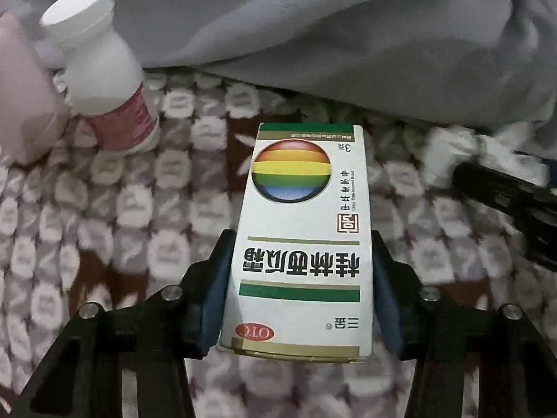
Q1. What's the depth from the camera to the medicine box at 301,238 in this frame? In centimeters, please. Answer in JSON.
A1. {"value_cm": 10.2}

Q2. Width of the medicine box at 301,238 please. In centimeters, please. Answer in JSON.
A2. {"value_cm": 4.9}

